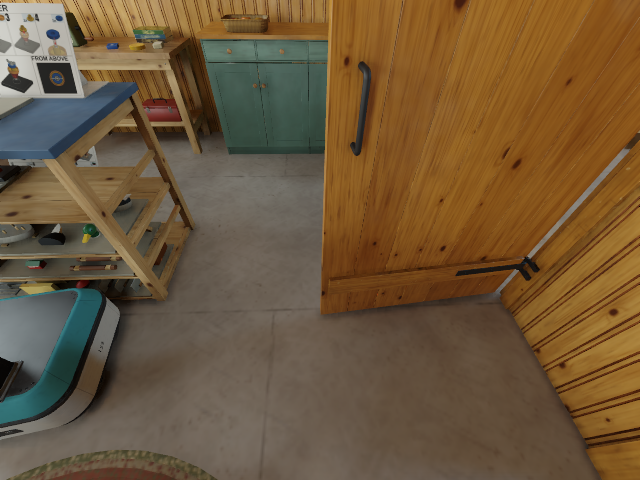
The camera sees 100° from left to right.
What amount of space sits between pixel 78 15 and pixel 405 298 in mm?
3109

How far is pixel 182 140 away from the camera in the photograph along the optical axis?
8.563 ft

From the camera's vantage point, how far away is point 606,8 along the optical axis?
1.857 feet

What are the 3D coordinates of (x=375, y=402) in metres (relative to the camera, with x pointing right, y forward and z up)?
(0.229, 1.109, -0.669)

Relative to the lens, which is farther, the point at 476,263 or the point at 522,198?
the point at 476,263

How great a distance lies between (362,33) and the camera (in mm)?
535

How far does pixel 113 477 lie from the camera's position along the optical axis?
93.9cm

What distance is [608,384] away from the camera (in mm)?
946

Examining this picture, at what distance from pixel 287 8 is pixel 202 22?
2.221ft

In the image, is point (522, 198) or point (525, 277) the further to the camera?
point (525, 277)

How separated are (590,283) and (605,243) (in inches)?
6.24

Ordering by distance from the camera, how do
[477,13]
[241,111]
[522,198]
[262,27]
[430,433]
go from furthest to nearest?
[241,111], [262,27], [430,433], [522,198], [477,13]

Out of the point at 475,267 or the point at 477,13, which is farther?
the point at 475,267

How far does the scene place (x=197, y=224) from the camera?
1813 mm

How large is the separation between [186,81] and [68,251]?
1.945 meters

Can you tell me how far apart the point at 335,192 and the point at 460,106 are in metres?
0.385

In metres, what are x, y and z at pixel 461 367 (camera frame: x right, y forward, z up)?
(0.635, 1.209, -0.572)

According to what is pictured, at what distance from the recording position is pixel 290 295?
4.754 feet

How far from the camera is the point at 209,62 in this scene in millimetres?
1940

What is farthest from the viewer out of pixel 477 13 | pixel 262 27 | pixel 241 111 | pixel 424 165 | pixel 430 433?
pixel 241 111

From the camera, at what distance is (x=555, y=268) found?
114.1 centimetres

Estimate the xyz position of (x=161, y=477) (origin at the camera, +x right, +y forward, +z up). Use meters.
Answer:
(-0.553, 0.939, -0.828)

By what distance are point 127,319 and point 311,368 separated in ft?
3.110
